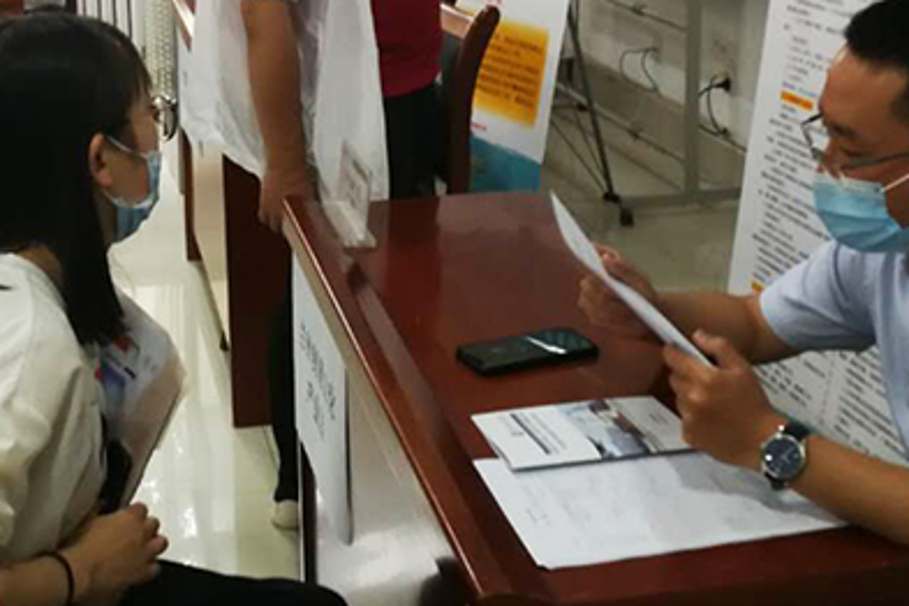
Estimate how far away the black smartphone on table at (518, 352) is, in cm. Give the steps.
Edges: (462, 364), (593, 342)
True span: about 12.4 cm
Span in pixels = sqrt((593 - 462)^2 + (364 - 342)^2) = 133 px
Focal length: about 1330 px
Distance = focal length * true span / span in pixels = 1330 * 12.4 / 133 = 124.0 cm
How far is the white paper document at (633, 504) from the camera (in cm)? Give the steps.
Edges: (508, 522), (832, 516)
True span: about 24.5 cm
Span in pixels = sqrt((832 - 508)^2 + (522 - 516)^2) = 324 px
Distance = focal length * true span / span in pixels = 1330 * 24.5 / 324 = 100.6 cm
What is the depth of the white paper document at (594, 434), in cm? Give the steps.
Edges: (488, 444), (680, 421)
True span: about 16.0 cm
Span in pixels = sqrt((680 - 488)^2 + (444 - 421)^2) = 193 px
Distance = focal length * true span / span in pixels = 1330 * 16.0 / 193 = 110.3 cm
